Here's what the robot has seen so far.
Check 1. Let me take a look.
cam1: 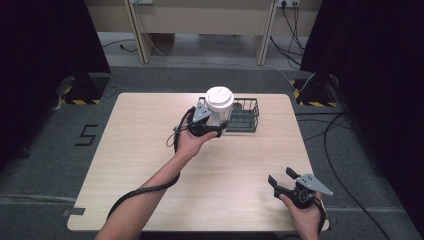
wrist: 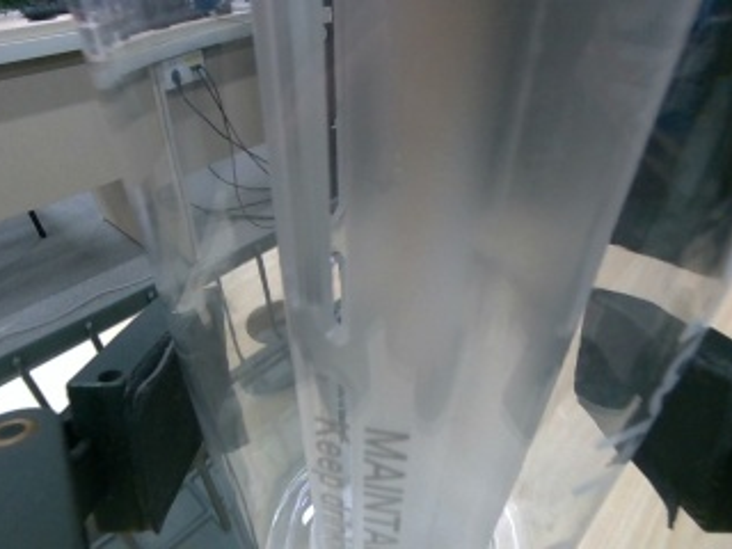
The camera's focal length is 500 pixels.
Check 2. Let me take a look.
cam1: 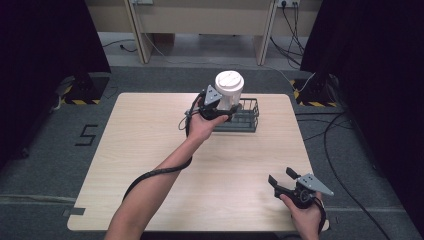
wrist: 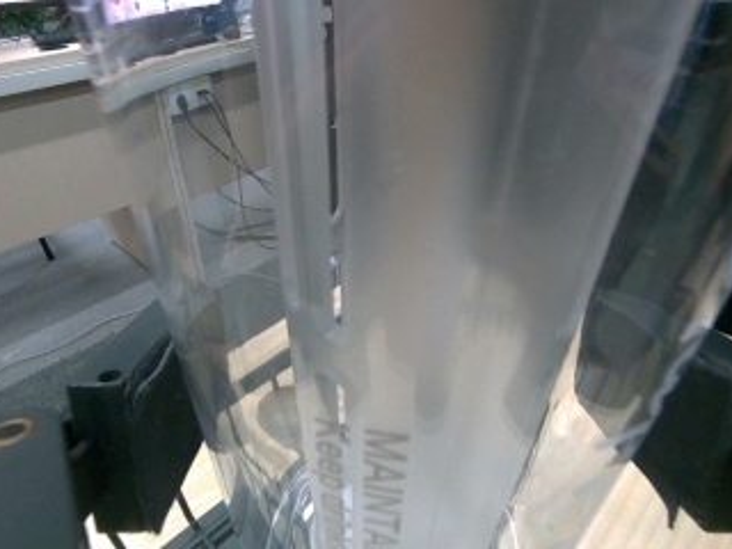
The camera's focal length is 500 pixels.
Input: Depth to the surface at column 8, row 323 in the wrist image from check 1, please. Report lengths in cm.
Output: The depth at the surface at column 8, row 323 in the wrist image from check 1 is 146 centimeters.
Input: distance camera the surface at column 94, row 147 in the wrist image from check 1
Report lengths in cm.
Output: The surface at column 94, row 147 in the wrist image from check 1 is at a depth of 138 centimeters.
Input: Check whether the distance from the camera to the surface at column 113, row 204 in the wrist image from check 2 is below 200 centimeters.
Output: Yes
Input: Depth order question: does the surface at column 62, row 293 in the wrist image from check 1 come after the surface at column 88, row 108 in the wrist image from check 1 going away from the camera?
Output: Yes
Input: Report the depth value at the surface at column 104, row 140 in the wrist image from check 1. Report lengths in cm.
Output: From the look of it, the surface at column 104, row 140 in the wrist image from check 1 is 139 centimeters from the camera.
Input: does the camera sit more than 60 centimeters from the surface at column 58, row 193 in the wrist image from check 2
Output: Yes
